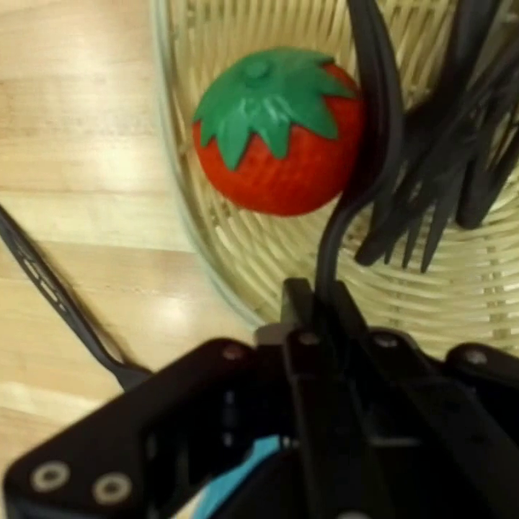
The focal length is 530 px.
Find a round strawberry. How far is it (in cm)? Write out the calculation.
Location: (278, 116)
Endpoints: (257, 210), (296, 48)
Size in the image = √((296 - 257)² + (210 - 48)²) = 167 px
Actual size ≈ 4.8 cm
Depth = focal length · actual size / size in the image = 530 · 4.8 / 167 = 15.2 cm
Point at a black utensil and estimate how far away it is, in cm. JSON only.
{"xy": [47, 285], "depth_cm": 27.5}
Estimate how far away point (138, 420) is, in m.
0.095
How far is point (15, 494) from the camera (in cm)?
7.7
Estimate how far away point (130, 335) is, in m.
0.279
